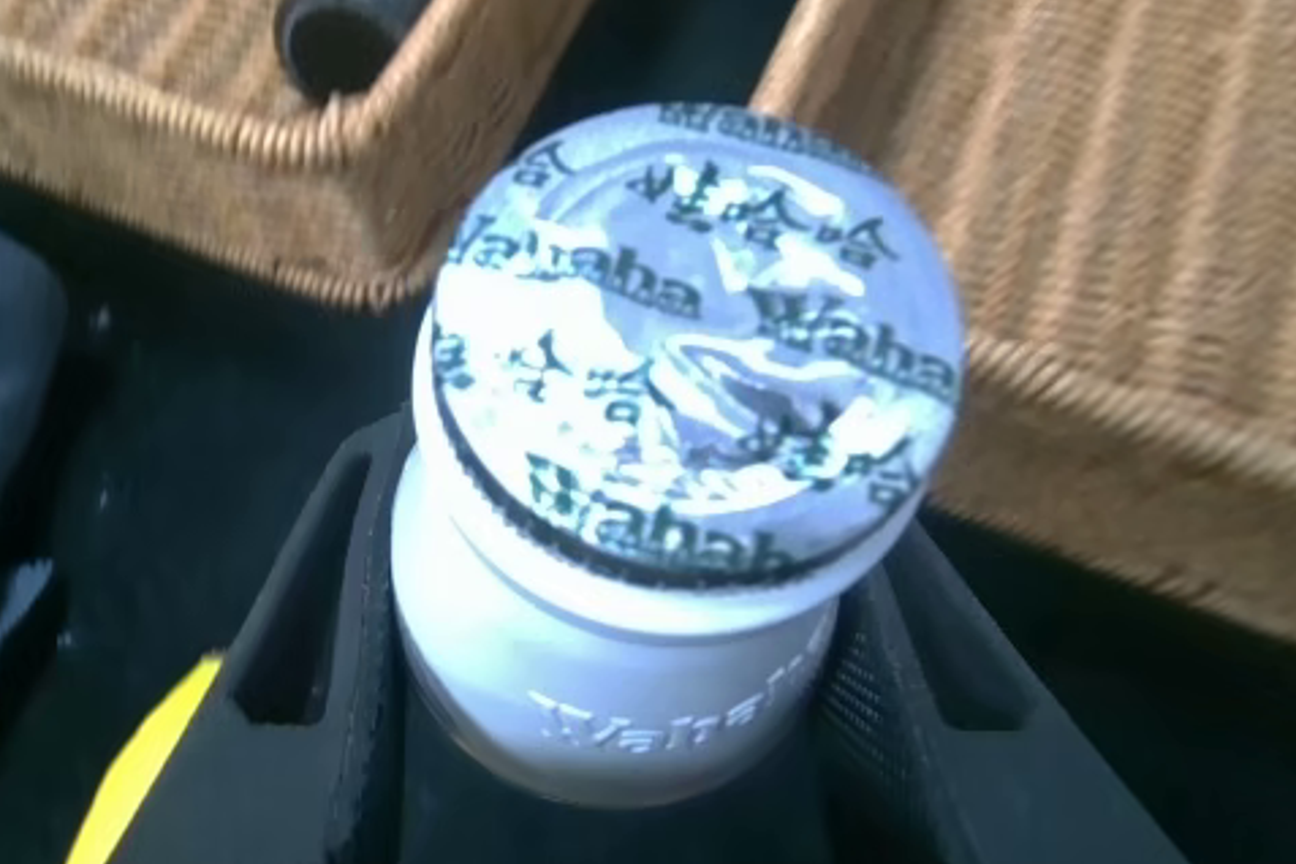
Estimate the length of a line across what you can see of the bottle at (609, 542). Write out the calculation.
Actual span ≈ 6.9 cm
Edges: (505, 779), (795, 126)
Span in the image = √((795 - 505)² + (779 - 126)²) = 714 px
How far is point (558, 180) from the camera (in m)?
0.07
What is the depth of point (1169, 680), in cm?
19.8
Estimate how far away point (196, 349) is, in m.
0.24
